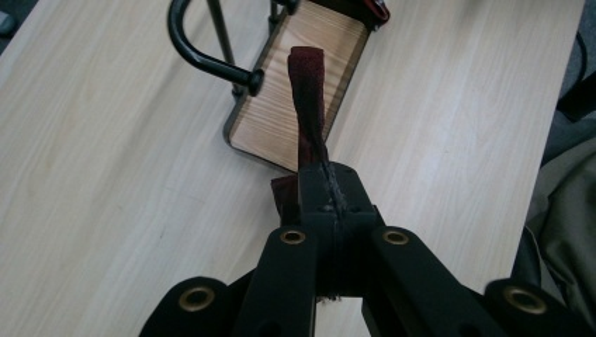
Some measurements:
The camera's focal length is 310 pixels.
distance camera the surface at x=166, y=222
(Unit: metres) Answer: around 0.309 m
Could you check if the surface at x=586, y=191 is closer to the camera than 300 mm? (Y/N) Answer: N
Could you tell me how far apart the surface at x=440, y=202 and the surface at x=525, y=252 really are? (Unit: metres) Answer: around 0.143 m
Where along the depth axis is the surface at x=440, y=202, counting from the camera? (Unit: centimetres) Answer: around 32.2 cm
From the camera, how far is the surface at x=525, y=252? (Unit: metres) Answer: around 0.362 m
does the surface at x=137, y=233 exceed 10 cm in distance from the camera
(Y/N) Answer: Y
